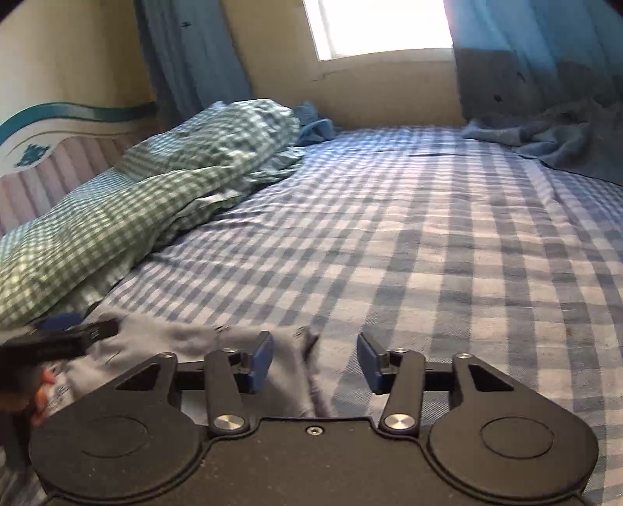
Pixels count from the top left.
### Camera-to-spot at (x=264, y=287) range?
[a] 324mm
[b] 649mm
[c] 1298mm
[a] 324mm

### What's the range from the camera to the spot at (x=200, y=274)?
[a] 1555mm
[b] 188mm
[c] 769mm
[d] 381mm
[d] 381mm

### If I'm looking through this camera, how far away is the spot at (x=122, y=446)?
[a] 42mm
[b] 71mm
[a] 42mm

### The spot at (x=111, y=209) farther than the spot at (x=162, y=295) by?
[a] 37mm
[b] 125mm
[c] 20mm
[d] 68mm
[d] 68mm

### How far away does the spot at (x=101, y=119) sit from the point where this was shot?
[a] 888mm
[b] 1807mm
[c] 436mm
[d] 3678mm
[a] 888mm

